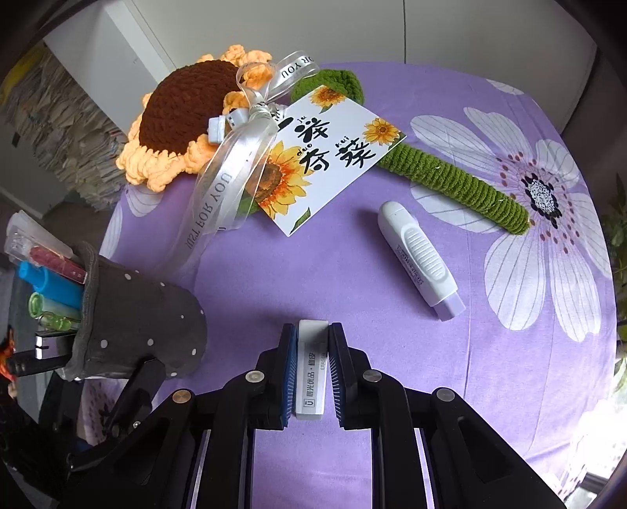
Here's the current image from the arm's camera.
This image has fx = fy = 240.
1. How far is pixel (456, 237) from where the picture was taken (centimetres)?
14.2 centimetres
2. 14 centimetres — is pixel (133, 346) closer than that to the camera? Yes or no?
yes
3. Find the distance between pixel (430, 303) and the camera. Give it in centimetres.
12.7 centimetres
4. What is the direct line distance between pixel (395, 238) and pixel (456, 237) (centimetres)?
5.2 centimetres
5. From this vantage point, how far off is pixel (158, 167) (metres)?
0.173 metres
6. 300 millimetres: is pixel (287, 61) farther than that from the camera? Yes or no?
no
